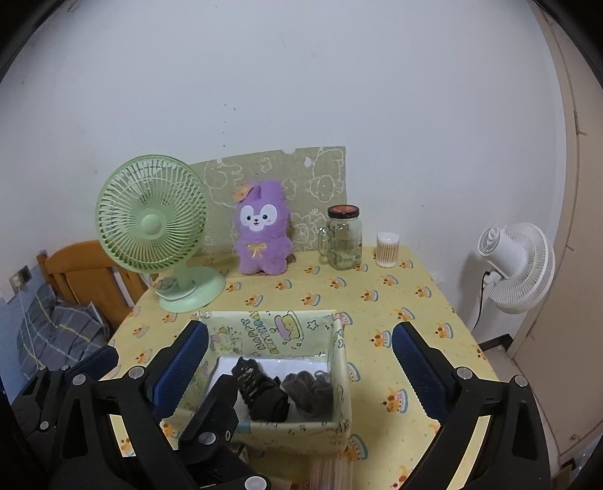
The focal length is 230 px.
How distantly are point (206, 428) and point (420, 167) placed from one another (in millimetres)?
676

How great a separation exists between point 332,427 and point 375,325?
9.78 inches

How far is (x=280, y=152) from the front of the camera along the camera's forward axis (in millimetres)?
534

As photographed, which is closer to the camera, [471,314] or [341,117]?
[341,117]

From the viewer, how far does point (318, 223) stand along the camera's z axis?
2.033ft

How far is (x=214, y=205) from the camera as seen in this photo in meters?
0.593

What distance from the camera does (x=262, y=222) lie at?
52.3cm

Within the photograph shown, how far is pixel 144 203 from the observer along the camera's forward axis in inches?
12.19

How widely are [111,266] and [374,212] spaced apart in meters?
0.910

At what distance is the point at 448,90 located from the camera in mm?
424

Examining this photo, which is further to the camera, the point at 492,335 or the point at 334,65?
the point at 492,335

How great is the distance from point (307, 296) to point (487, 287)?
0.559 metres

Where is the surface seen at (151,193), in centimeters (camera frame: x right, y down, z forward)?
(-24.3, -10.5, 31.3)

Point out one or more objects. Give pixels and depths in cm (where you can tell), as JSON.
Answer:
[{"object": "yellow patterned fabric basket", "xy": [341, 362], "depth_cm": 20.9}, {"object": "purple plush bunny", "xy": [264, 230], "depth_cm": 52.1}, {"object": "cotton swab tub", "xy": [387, 250], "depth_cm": 51.9}, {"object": "white fan", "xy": [516, 264]}, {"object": "black crinkly roll", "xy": [262, 396], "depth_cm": 22.8}, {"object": "green desk fan", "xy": [154, 230], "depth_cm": 32.5}]

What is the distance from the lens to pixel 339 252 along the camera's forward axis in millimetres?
524

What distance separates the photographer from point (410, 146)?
51.6 cm

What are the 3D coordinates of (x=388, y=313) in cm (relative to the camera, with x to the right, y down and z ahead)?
(16.2, 10.0, 39.5)

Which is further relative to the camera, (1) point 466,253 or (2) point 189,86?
(1) point 466,253
